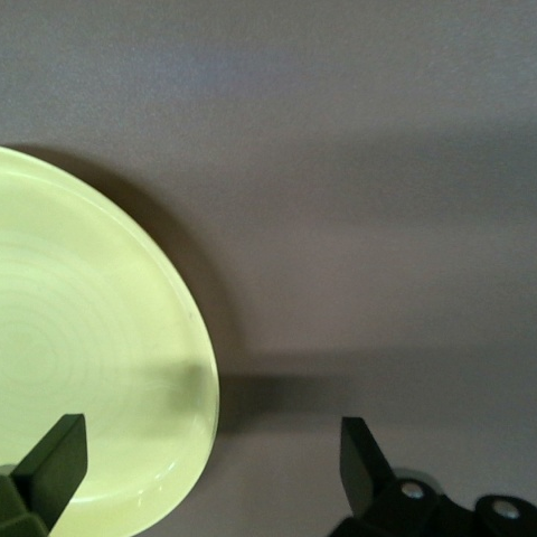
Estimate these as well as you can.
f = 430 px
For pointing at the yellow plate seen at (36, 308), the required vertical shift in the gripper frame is up.
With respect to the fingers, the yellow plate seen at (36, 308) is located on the left.
